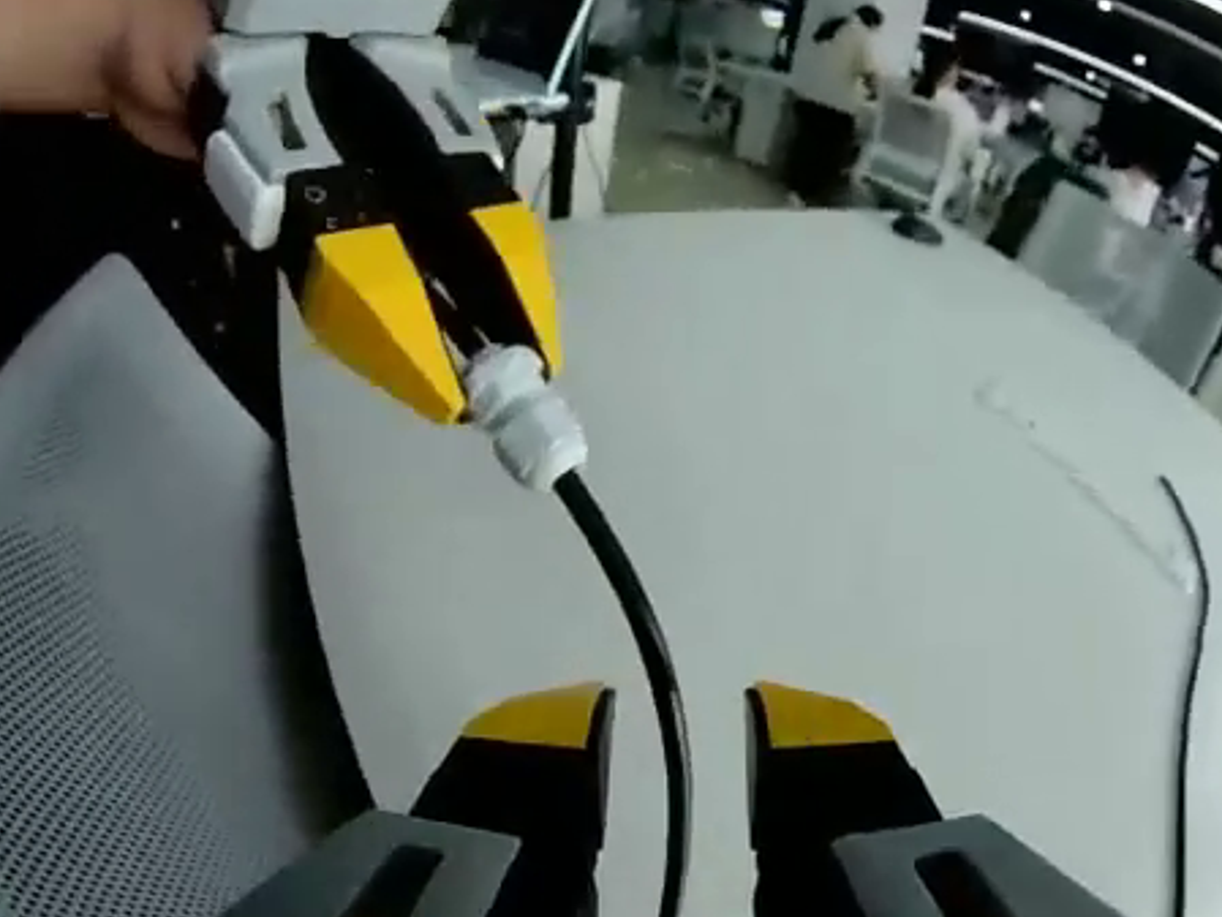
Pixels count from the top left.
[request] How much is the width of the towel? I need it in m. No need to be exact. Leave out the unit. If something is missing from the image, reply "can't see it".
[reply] can't see it
